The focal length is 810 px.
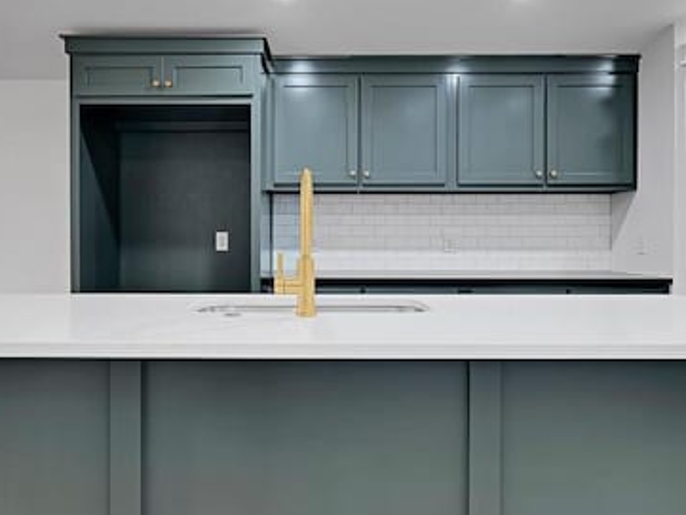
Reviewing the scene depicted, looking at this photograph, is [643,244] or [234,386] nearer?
[234,386]

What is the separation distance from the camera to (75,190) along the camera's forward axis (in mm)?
4380

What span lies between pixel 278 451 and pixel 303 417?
0.10 metres

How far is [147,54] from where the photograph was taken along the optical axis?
427cm

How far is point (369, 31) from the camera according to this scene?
14.3 feet

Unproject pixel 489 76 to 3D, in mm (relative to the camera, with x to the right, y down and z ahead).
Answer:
(840, -1040, 4748)

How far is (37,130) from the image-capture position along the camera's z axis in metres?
5.21

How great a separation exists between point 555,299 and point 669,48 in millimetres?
2419

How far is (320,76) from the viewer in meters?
4.71

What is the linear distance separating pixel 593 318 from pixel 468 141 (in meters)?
2.83

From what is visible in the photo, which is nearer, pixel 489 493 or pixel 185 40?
pixel 489 493

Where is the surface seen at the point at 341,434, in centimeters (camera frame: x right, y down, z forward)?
(-1, 40, 184)

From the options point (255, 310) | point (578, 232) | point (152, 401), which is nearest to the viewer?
point (152, 401)

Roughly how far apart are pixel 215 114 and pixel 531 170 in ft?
6.16

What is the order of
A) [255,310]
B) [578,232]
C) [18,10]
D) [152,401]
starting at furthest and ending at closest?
[578,232]
[18,10]
[255,310]
[152,401]

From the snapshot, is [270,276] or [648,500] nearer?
[648,500]

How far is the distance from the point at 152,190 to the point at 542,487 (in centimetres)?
380

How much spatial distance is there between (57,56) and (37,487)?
11.5ft

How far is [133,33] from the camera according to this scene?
4232 millimetres

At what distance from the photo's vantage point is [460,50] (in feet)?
15.2

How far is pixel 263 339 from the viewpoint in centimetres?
160

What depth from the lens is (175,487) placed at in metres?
1.82

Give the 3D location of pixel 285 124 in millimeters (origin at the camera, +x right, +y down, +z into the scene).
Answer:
(-333, -770, 4710)
